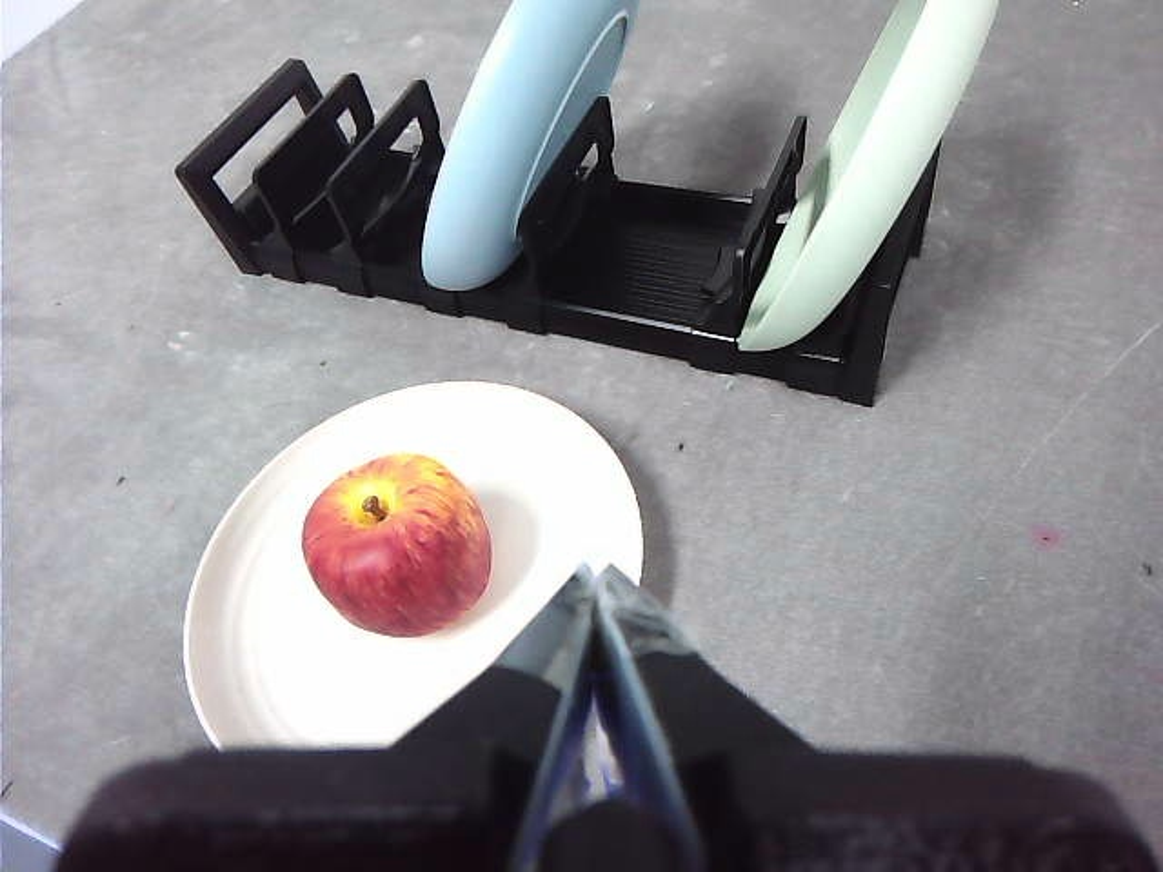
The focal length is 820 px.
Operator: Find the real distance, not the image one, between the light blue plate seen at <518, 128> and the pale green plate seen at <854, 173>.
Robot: About 136 mm.
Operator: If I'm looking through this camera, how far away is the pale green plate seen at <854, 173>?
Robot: About 273 mm.
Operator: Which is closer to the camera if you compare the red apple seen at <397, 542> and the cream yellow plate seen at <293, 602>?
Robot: The red apple.
